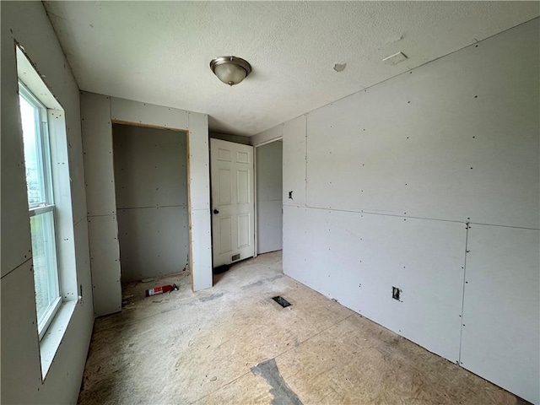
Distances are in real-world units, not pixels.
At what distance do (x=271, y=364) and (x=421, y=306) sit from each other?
128 centimetres

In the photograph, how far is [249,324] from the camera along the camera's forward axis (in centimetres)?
208

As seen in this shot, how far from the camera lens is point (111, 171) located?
2236 mm

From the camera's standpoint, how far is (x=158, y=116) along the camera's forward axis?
2.47 m

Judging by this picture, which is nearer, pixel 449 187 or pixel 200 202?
pixel 449 187

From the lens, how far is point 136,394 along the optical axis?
1.39 m

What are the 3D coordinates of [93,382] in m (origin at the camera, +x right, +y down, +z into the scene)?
(-1.20, 1.22, 1.47)

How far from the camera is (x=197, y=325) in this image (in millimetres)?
2078

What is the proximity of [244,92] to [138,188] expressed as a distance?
2095 millimetres

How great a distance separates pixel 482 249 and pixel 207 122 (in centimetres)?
302

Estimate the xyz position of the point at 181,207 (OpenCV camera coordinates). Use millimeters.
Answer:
(-1407, 74, 3475)

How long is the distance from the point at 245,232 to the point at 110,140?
2.37m

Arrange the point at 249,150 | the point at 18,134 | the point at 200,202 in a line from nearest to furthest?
1. the point at 18,134
2. the point at 200,202
3. the point at 249,150

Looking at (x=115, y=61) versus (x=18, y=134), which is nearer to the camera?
(x=18, y=134)

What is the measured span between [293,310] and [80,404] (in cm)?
171

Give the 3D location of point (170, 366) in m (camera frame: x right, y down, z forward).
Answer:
(-0.74, 1.21, 1.61)

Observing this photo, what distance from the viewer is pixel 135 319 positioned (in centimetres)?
218

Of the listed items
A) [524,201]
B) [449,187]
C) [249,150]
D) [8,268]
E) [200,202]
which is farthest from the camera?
[249,150]

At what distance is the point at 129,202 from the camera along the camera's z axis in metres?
3.07

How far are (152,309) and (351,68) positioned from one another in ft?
9.84

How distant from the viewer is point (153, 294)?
267 centimetres

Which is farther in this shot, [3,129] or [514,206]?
[514,206]

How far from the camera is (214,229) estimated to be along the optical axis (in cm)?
346
